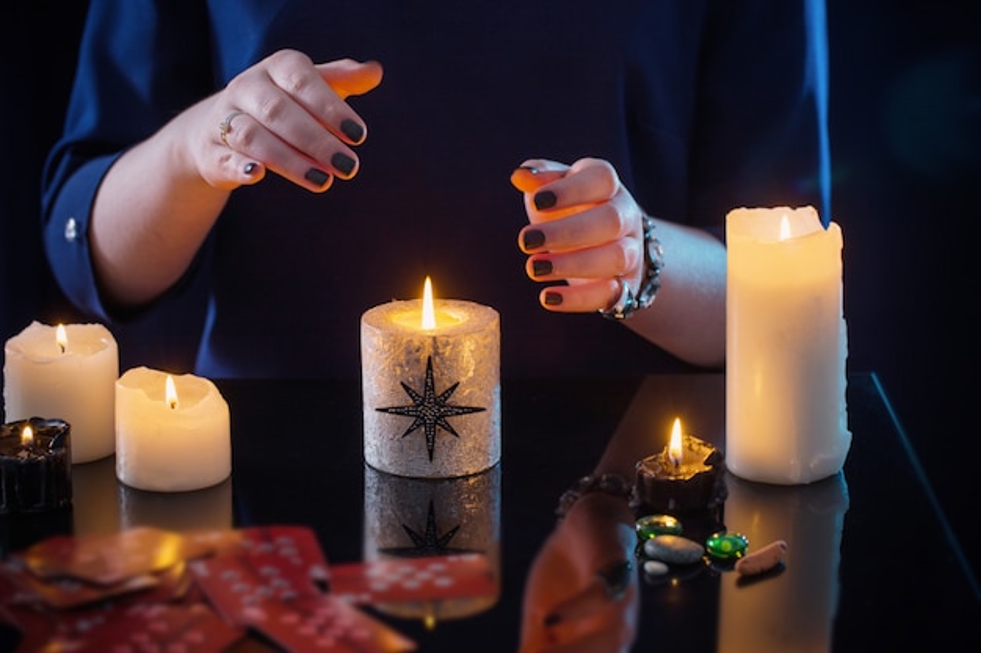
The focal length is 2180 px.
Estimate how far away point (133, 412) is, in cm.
115.9
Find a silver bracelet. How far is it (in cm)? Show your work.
Pixel: (646, 282)
Edge pixels: (624, 318), (652, 220)
Size in the image = √((652 - 624)² + (318 - 220)²) = 102 px
Physical size ≈ 6.1 cm
Depth = focal length · physical size / size in the image = 2180 · 6.1 / 102 = 130.4 cm
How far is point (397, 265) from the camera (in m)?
1.517
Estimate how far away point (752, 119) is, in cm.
152.9
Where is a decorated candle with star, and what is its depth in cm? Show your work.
Pixel: (431, 387)
Edge pixels: (428, 279), (433, 476)
Size in the image = √((433 - 428)² + (476 - 279)²) = 197 px
Physical size ≈ 10.6 cm
Depth = focal length · physical size / size in the image = 2180 · 10.6 / 197 = 117.3 cm
